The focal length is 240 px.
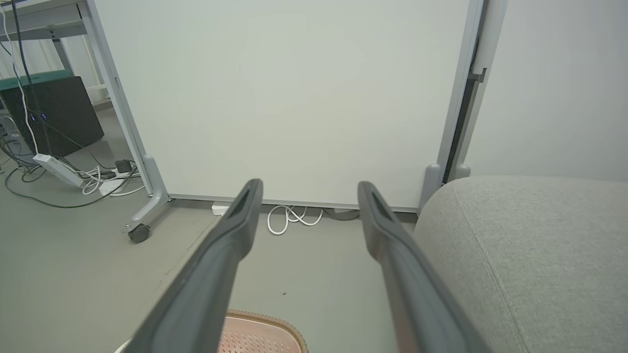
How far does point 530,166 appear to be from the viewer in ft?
2.150

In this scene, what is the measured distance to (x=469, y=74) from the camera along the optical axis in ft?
1.901

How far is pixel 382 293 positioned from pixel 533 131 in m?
0.580

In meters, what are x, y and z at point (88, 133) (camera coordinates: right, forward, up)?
(-1.692, 1.751, 0.316)

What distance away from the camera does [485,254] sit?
11.31 inches

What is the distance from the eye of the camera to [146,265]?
720 mm

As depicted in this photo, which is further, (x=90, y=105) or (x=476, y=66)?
(x=90, y=105)

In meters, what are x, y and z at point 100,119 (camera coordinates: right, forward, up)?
(-2.124, 2.328, 0.552)

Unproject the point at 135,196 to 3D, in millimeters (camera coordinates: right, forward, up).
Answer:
(-800, 1065, -97)

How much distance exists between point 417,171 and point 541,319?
54.5 cm

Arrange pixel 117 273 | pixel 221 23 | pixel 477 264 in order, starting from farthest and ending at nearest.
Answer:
pixel 117 273 → pixel 221 23 → pixel 477 264

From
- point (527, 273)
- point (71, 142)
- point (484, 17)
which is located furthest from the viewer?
point (71, 142)

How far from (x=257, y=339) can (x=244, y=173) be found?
0.512m

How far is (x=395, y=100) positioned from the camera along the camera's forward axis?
0.629 metres

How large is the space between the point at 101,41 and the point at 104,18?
0.067 metres

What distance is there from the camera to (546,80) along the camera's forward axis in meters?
0.544

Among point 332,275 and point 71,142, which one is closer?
point 332,275

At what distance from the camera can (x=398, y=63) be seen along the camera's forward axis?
1.916ft

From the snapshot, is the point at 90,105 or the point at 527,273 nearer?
the point at 527,273

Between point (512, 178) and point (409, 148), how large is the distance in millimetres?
294

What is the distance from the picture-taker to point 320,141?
71.9 cm

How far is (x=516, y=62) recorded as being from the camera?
53.9 centimetres

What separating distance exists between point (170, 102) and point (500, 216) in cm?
85.9
